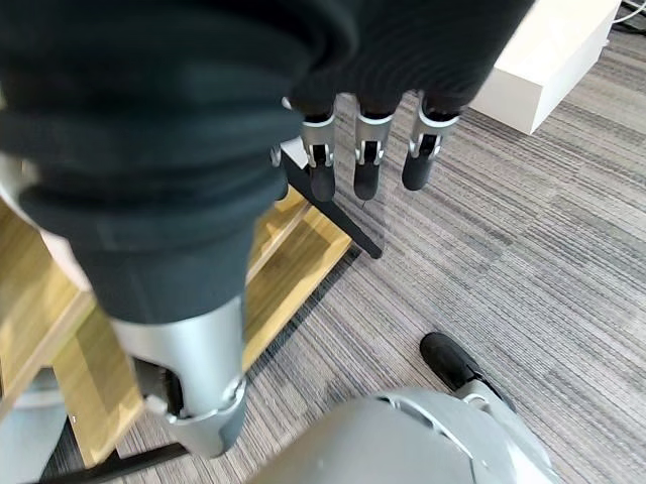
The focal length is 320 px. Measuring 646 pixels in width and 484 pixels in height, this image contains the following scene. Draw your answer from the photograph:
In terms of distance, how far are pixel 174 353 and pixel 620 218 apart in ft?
2.406

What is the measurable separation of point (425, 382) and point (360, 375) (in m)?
0.121

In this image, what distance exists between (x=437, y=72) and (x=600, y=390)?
65.2 centimetres

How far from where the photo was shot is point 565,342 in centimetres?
52.2

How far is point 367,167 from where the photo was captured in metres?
0.156

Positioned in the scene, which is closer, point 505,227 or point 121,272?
point 121,272

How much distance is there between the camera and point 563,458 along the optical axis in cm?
48.6

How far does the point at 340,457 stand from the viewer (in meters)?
0.106

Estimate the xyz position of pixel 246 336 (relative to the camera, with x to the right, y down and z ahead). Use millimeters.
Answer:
(-123, 156, 627)

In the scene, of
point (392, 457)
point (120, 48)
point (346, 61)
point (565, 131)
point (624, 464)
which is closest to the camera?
point (120, 48)

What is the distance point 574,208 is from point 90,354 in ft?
2.890

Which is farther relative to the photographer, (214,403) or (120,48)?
(214,403)

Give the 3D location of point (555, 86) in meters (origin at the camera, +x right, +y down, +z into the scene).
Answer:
(0.424, -0.295, 0.542)

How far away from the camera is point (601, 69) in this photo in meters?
0.602

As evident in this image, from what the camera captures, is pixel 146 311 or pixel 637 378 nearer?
pixel 146 311

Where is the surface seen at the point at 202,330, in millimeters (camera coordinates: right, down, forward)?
(-21, 14, 61)

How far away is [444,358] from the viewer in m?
0.558

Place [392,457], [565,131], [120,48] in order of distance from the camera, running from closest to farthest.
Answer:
[120,48], [392,457], [565,131]

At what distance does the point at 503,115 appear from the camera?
62.5 centimetres

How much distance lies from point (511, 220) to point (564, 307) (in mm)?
174

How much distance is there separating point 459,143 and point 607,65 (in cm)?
29.7

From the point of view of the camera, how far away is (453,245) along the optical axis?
0.627 meters

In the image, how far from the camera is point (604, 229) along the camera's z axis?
1.769 feet
